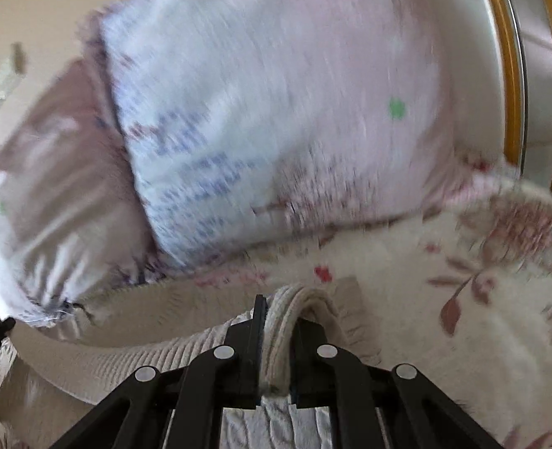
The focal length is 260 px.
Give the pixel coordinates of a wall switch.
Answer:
(2, 80)

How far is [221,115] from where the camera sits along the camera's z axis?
226mm

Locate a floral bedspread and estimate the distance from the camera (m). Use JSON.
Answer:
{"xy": [483, 342], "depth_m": 0.130}

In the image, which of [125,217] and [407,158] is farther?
[125,217]

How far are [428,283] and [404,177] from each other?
111mm

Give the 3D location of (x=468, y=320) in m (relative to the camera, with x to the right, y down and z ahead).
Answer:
(0.155, 0.075, 0.151)

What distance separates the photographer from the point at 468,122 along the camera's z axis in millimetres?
323

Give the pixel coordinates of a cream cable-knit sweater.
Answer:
(276, 437)

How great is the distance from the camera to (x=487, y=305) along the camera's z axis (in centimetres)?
15.3

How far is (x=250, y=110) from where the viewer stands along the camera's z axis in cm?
22.1

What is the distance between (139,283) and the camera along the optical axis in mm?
289

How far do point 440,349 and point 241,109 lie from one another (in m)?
0.263

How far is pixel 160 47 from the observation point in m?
0.206

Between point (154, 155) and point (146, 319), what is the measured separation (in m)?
0.183

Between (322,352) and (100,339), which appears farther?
(100,339)

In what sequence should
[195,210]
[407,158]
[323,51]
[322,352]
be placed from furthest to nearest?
[195,210] → [407,158] → [323,51] → [322,352]

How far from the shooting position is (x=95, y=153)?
0.836ft

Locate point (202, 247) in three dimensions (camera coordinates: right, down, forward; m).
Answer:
(-0.086, 0.027, 0.288)

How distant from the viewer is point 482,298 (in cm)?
16.1

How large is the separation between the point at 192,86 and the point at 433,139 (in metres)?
0.255
